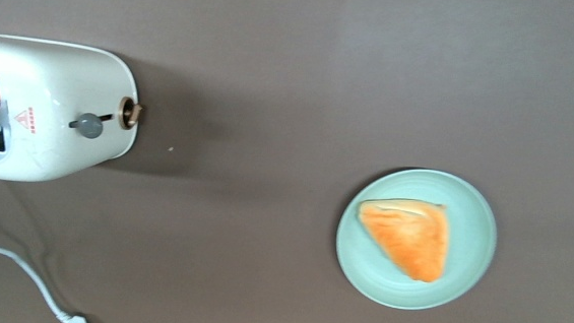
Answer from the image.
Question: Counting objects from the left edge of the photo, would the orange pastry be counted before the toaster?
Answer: no

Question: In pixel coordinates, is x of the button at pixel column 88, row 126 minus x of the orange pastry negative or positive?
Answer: negative

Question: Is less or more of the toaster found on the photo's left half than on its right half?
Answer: more

